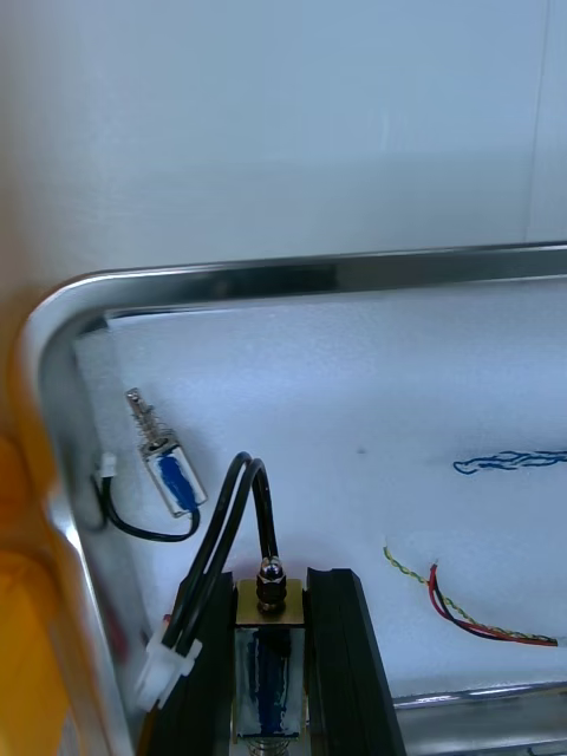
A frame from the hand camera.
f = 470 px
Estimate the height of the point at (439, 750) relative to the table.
Around 2.1 cm.
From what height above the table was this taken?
Around 17.4 cm.
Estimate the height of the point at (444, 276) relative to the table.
Around 2.8 cm.
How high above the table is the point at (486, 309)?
Around 0.0 cm.
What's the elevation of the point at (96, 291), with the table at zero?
Around 2.8 cm.
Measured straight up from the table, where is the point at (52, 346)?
Around 2.5 cm.
